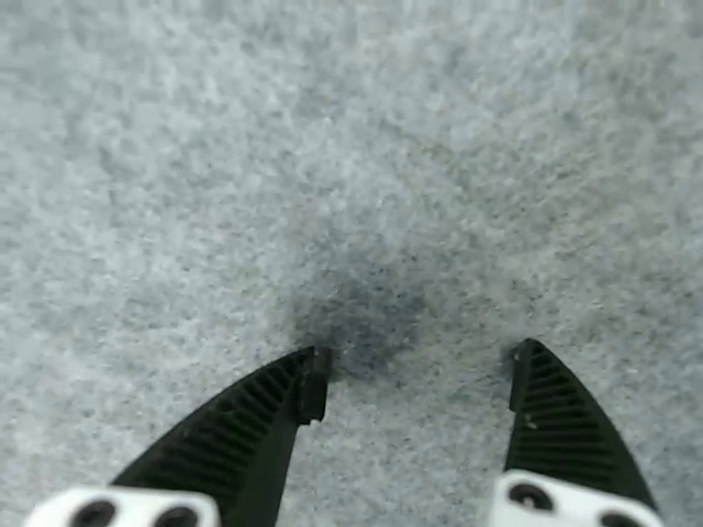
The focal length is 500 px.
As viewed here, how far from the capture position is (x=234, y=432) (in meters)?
0.092

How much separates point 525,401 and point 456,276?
0.029m

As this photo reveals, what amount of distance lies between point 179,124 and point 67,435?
8.7cm

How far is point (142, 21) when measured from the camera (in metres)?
0.087

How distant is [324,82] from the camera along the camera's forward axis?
3.60 inches

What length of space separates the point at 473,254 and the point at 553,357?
2.8 cm

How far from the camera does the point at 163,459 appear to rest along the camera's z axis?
84 millimetres

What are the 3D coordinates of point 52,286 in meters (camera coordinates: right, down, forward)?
(-0.062, 0.006, 0.109)

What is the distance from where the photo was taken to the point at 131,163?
9.7cm

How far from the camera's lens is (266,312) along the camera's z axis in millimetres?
113

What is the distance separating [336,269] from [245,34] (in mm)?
49

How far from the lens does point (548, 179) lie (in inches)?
3.95

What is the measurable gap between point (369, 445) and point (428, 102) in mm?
88

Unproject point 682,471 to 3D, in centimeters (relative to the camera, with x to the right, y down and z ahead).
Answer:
(9.5, 5.9, 13.8)

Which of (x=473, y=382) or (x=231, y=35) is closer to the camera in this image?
(x=231, y=35)

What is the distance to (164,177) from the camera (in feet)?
0.324

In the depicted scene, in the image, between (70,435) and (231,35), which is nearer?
(231,35)

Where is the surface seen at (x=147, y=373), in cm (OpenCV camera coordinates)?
(-4.6, 2.7, 12.0)

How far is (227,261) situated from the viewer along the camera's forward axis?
4.22 inches

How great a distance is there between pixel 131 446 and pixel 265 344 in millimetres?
48

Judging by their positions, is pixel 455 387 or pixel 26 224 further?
pixel 455 387
